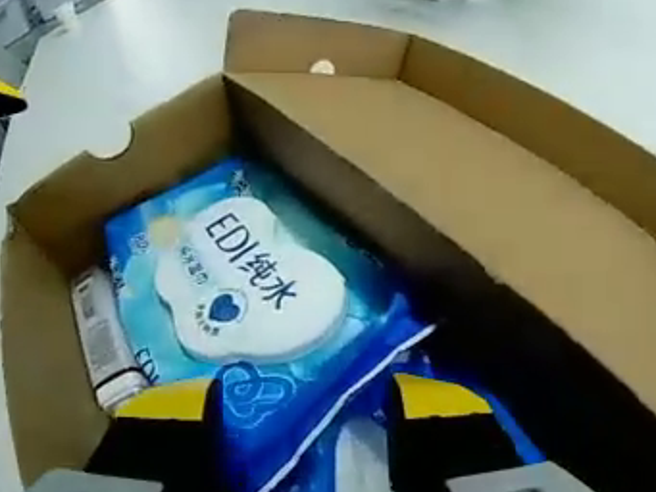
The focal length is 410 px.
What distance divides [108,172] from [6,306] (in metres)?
0.10

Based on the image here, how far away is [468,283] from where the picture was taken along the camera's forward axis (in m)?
0.12

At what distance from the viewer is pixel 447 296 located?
5.13 inches

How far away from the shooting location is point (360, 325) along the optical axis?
0.15 metres

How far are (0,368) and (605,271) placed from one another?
0.36 m

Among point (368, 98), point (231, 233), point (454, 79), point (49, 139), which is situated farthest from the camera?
point (49, 139)

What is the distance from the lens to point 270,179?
22.4 centimetres

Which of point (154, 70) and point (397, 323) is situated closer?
point (397, 323)

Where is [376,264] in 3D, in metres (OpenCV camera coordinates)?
(0.019, 0.007, 0.163)

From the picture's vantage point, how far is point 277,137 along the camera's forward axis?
0.625ft

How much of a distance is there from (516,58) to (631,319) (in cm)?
31.9

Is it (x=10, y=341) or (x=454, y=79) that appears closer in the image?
(x=10, y=341)

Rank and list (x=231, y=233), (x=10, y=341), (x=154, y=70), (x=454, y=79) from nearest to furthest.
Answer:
(x=10, y=341), (x=231, y=233), (x=454, y=79), (x=154, y=70)

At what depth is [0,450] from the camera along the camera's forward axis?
0.570 feet

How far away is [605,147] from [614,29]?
12.64 inches

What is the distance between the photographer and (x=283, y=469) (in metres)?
0.12

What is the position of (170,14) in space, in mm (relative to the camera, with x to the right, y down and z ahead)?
(-308, -451, 658)

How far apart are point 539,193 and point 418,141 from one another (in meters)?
0.06

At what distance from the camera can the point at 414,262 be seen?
0.14m

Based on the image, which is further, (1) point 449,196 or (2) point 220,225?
(2) point 220,225

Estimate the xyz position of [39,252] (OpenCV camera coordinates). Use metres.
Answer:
(-0.168, 0.008, 0.194)

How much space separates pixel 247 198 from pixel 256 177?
1.6 centimetres

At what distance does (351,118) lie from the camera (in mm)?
185
